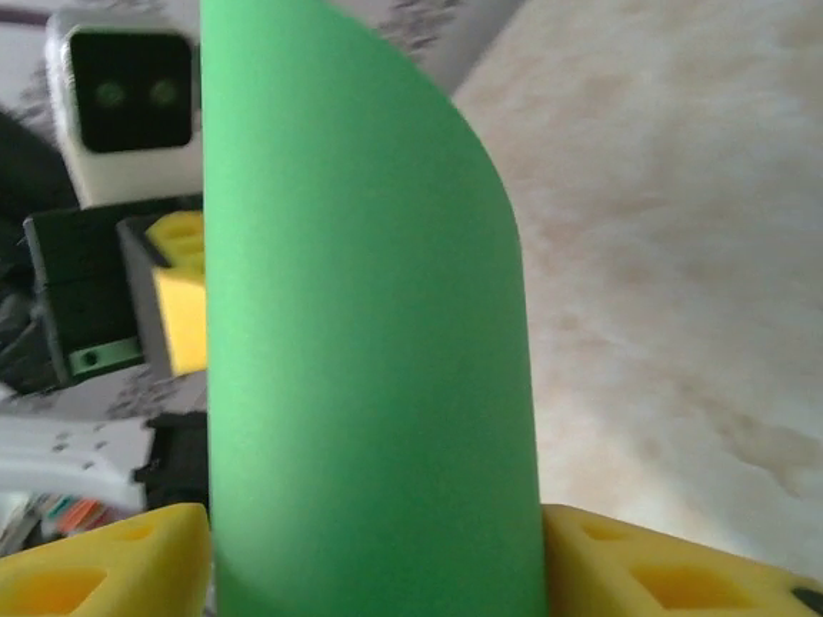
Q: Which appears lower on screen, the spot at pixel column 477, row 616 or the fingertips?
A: In the image, the spot at pixel column 477, row 616 appears lower than the fingertips.
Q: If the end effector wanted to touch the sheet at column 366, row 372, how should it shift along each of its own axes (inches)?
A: Roughly 0.0 in to the left, 1.3 in up and 0.2 in back.
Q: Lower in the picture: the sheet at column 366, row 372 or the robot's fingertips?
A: The robot's fingertips are lower in the picture.
